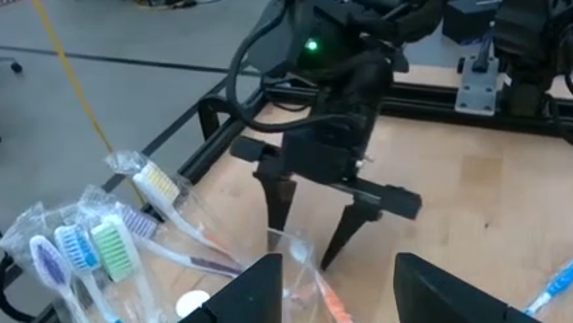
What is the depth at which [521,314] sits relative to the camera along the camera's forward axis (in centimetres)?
6.9

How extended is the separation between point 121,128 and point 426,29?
2279 millimetres

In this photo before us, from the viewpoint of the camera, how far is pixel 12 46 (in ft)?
11.649

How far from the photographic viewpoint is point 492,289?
0.358m

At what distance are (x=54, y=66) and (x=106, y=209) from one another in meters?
3.438

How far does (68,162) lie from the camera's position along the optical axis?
7.055ft

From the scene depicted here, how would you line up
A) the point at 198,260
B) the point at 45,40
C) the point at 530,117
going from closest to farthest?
the point at 198,260, the point at 530,117, the point at 45,40

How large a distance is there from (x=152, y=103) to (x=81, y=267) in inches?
98.22

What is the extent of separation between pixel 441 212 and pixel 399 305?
37.1 cm

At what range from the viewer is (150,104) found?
101.97 inches

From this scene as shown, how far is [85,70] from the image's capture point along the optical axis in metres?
3.110

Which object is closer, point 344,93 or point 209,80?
point 344,93

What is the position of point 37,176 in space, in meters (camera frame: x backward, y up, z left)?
(-2.069, -0.075, 1.202)

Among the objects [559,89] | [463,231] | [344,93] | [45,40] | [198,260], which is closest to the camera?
[198,260]

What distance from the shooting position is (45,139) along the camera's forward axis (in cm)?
235.6

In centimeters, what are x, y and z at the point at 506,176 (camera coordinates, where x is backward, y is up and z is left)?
(-47.7, -1.7, -25.2)

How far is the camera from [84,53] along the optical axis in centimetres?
337.5

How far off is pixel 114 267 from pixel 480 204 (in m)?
0.376

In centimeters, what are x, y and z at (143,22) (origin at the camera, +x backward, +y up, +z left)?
(-383.3, 120.5, 124.7)

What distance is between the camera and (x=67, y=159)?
7.134 ft

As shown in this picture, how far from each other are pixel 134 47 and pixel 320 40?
3.359 meters

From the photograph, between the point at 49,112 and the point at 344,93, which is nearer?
the point at 344,93

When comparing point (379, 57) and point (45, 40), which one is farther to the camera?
point (45, 40)
